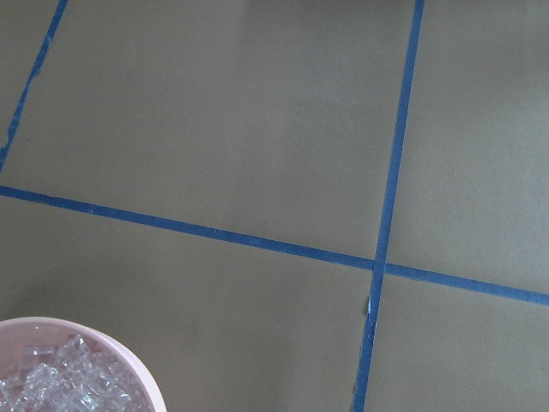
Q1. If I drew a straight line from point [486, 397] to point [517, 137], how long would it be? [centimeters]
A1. Roughly 24.9 cm.

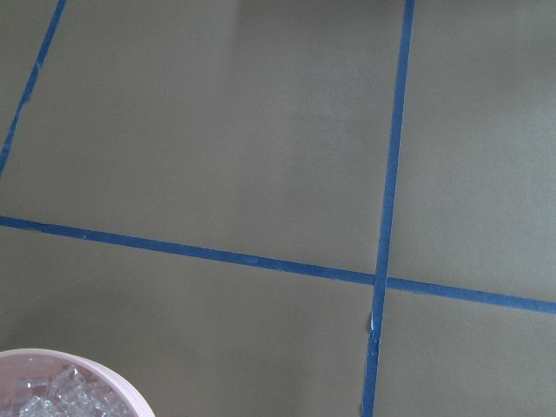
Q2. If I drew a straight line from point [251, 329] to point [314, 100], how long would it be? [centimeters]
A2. Roughly 23.8 cm.

